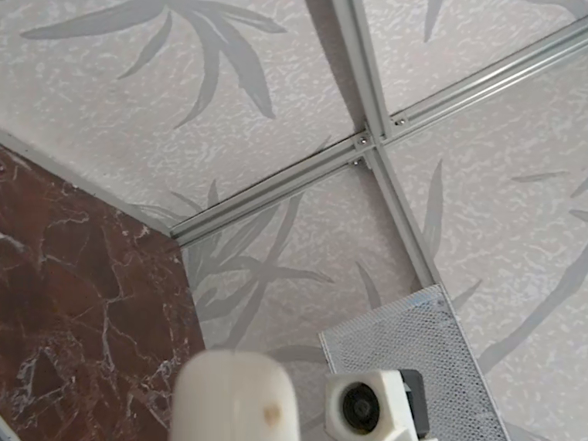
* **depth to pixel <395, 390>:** 9.2 in.
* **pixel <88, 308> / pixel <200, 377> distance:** 21.7 in.
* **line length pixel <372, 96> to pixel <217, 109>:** 8.5 in.
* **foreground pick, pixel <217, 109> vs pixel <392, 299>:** Pixel <217, 109>.
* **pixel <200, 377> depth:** 2.6 in.
